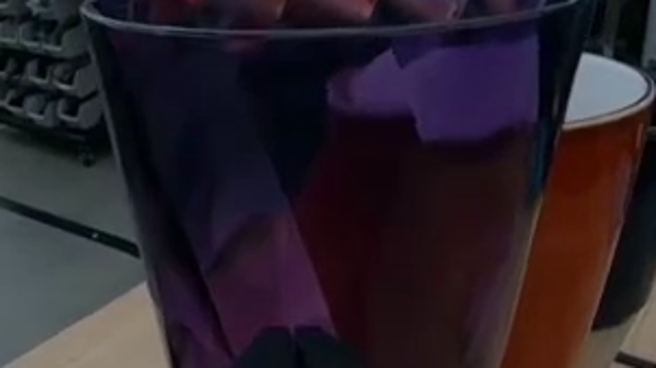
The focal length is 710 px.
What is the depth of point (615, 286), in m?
0.264
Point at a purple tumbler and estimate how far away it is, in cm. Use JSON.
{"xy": [338, 88], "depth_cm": 9.8}
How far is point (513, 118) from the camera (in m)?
0.108
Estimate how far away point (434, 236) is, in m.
0.113
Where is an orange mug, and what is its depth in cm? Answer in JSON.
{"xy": [615, 92], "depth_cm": 19.2}
